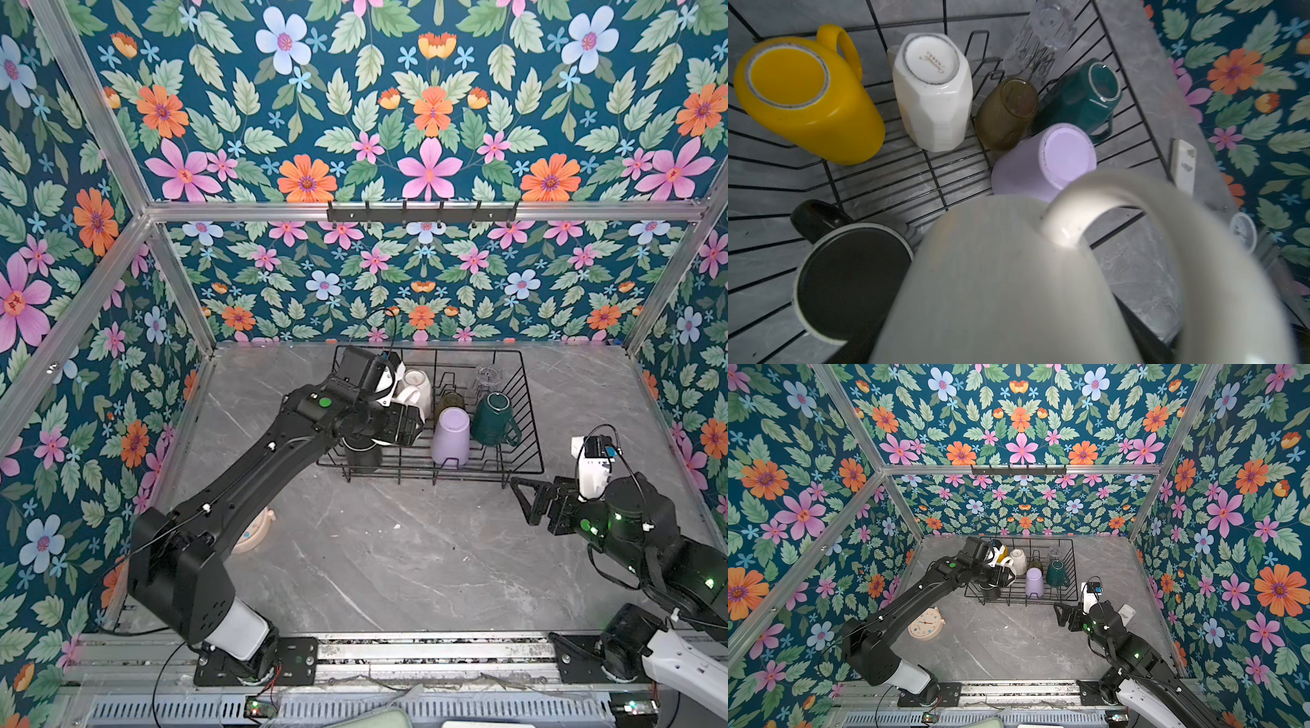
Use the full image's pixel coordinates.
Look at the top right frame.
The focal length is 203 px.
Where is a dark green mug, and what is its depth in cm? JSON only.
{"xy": [1080, 98], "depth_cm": 23.0}
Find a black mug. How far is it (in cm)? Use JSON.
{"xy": [854, 276], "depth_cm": 15.2}
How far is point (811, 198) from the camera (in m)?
0.248
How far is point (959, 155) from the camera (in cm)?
30.9
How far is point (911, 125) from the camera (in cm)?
22.0
